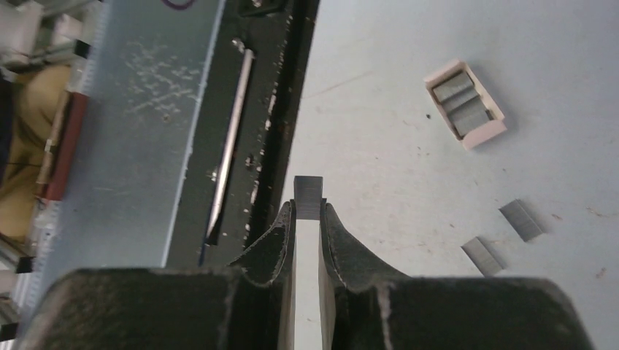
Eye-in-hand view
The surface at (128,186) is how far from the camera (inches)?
About 18.1 inches.
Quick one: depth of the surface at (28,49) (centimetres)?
Roughly 74.8 centimetres from the viewpoint.
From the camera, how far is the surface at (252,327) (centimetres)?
Roughly 3.5 centimetres.
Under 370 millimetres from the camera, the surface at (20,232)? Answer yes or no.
no
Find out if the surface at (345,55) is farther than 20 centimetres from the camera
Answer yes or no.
yes
